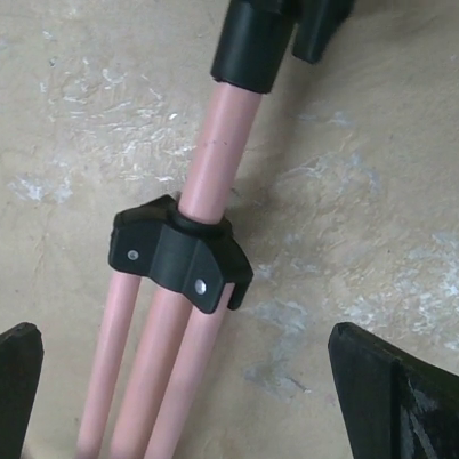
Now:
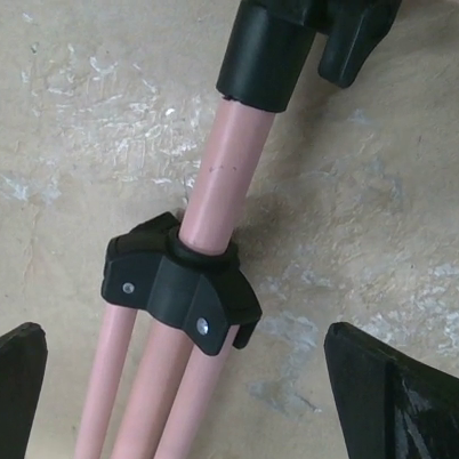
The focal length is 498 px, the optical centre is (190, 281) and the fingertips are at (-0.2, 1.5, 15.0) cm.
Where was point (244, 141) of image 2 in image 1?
[234, 118]
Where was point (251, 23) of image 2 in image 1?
[239, 16]
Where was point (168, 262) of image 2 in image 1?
[169, 229]
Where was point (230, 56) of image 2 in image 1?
[221, 44]
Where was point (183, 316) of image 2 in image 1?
[182, 280]
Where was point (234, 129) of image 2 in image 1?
[226, 107]
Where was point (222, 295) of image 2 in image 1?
[217, 257]
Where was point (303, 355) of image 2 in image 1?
[293, 338]
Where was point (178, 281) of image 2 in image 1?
[178, 247]
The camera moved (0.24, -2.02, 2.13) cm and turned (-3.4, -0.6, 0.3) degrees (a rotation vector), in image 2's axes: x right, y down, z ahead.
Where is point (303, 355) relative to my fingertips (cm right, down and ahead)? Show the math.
Match in image 1: (293, 338)
Lens distortion: small
Corrected for the turn = (293, 338) rotated by (3.4, 0.6, -0.3) degrees = (298, 308)
Disparity in y = 308 - 355 = -47 px
Pixels from centre = 308 - 281 = 27 px
Depth = (focal length * move down - pixels from centre * move ahead) / disparity = (498 * (-2.02) - 27 * 2.13) / (-47) = (-1005.96 - 57.51) / (-47) = -1063.47 / (-47) = 22.6 cm
Right of the camera = (x - centre x) * depth / focal length = (303 - 190) * 22.6 / 498 = 5.1 cm
Down from the camera = (y - centre y) * depth / focal length = (355 - 281) * 22.6 / 498 = 3.4 cm
Offset = (right, down, depth) - fingertips = (5.1, 3.4, 22.6) - (-0.2, 1.5, 15.0) = (5.3, 1.9, 7.6) cm
Between the fingers? no
